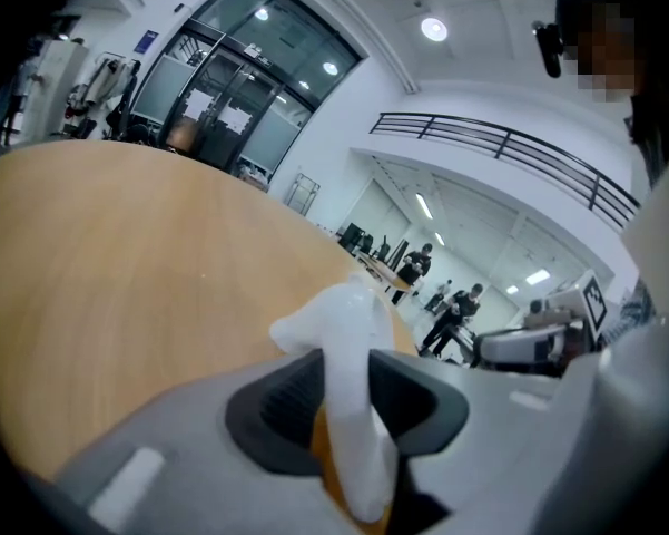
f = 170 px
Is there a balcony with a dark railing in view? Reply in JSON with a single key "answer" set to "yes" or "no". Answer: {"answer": "yes"}
Find the distance between the spot at pixel (340, 166) and the camera. Answer: 334 centimeters
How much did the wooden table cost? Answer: I can't tell the table's price from this photo.
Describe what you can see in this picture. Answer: My gripper is holding a smooth white object beside a light wooden table, in a large white room with glass doors, a railed upper level and several people in the background.
Does the spot at pixel (384, 172) appear closer to the camera than the spot at pixel (253, 310) in this picture? Reply YES or NO. Answer: NO
How far is the spot at pixel (253, 310) away from the white wall seen at (333, 153)? Answer: 380 centimeters
What's the distance from my viewpoint to the white wall seen at (333, 153)? Answer: 310 centimeters
